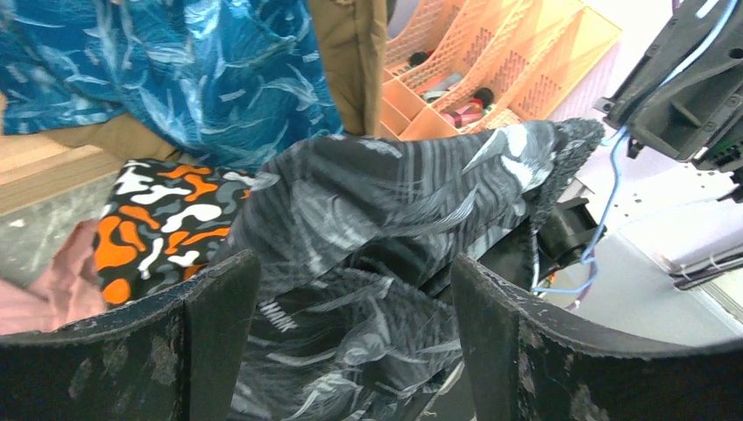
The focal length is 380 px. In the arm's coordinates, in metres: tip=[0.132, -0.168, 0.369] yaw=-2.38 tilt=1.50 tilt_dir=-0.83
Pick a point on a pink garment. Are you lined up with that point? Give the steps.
Pink garment: at (60, 300)
Spot straight below the gripper: (341, 279)
Error right in the picture ≈ -0.222 m
Error up in the picture ≈ 0.068 m, after correcting for the viewing angle (in raw pixels, the point is below the landing spot)
Picture right, in the arm's axes = (cos(yaw), sin(yaw)) = (cos(-2.38), sin(-2.38)) = (-0.724, -0.690)
Picture up, in the arm's axes = (-sin(yaw), cos(yaw)) = (0.690, -0.724)
Move = error right · picture right + error up · picture up = -0.222 · (-0.724, -0.690) + 0.068 · (0.690, -0.724) = (0.208, 0.104) m
Goal = tip + move = (0.132, -0.168) + (0.208, 0.104) = (0.340, -0.064) m
Length of the move = √(0.208² + 0.104²) = 0.233 m
Lined up (within 0.02 m)? 0.233 ≥ 0.02, so no
